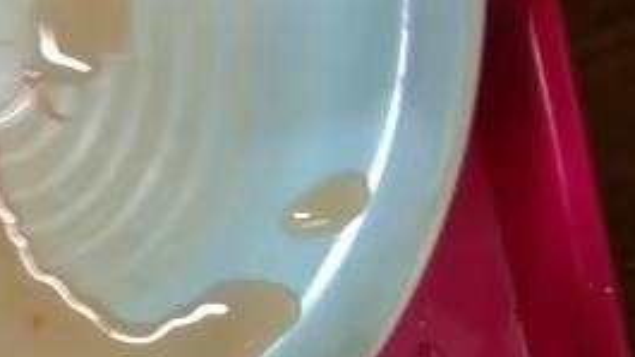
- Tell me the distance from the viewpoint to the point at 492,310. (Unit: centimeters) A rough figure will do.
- Looks like 12 centimeters.
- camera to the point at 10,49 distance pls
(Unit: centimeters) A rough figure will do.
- 14 centimeters, roughly.
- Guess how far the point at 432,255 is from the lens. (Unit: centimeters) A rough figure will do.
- Looks like 12 centimeters.
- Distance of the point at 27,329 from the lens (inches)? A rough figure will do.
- Estimated at 6 inches.
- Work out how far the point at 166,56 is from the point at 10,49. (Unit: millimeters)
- approx 32 millimeters
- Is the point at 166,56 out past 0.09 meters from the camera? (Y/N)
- Y
